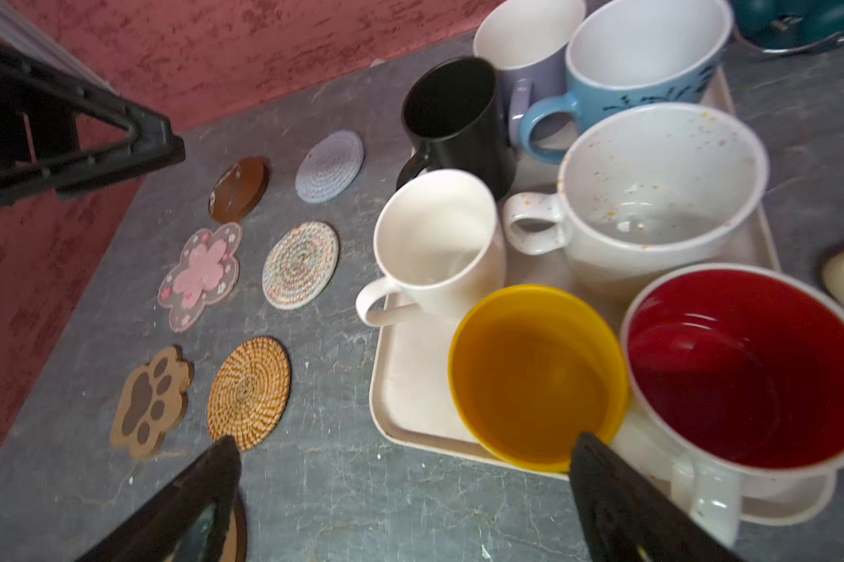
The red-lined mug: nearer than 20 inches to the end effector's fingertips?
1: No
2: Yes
2
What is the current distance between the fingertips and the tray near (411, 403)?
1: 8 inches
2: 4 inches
1
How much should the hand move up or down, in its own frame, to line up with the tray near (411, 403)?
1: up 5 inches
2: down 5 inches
2
